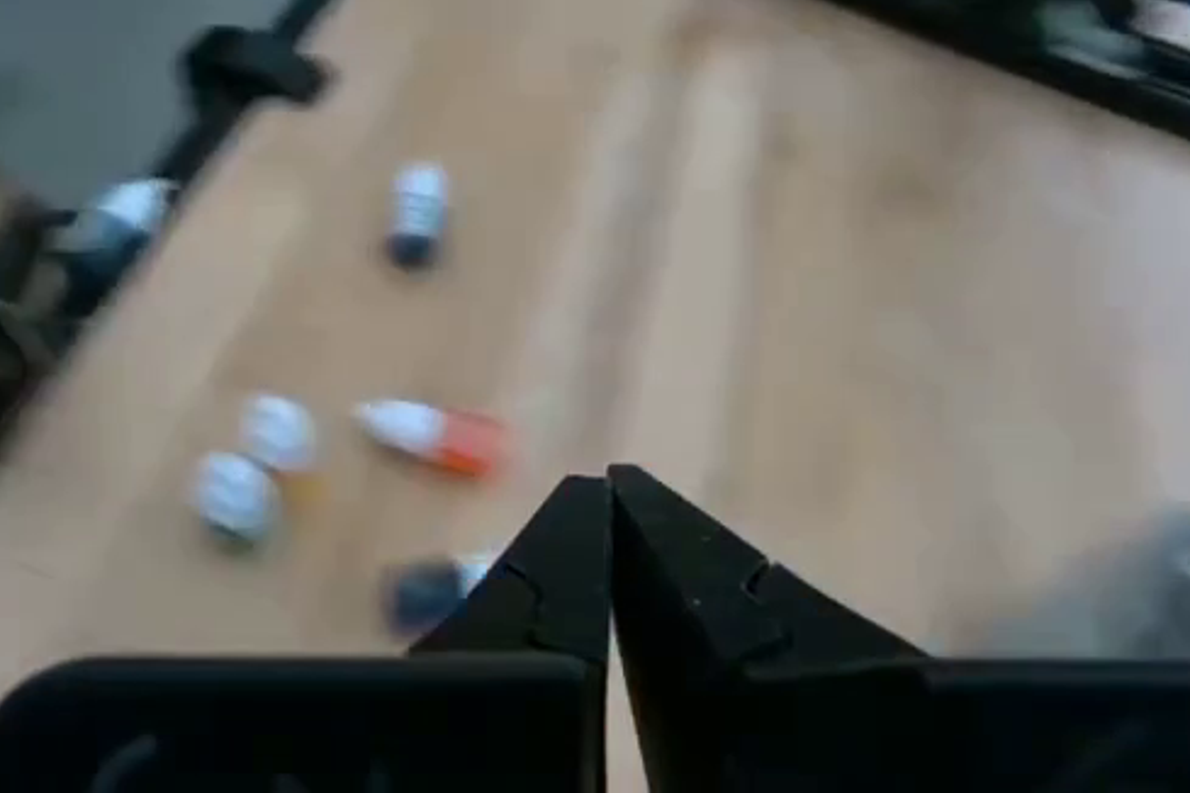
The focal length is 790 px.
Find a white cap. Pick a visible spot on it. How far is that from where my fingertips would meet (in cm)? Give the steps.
Where the fingertips would meet: pixel (606, 494), depth ~ 10.9 cm
White cap: pixel (278, 424), depth ~ 22.0 cm
Ahead = object depth - fingertip depth = 22.0 - 10.9 = 11.1 cm
Right of the fingertips ~ -8.1 cm
Down from the fingertips ~ 0.0 cm
Total distance = sqrt(ahead**2 + right**2 + down**2) = sqrt(11.1**2 + (-8.1)**2 + 0.0**2) = 13.7 cm
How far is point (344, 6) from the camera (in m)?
0.383
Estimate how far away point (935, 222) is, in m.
0.396
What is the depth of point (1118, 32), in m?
0.476
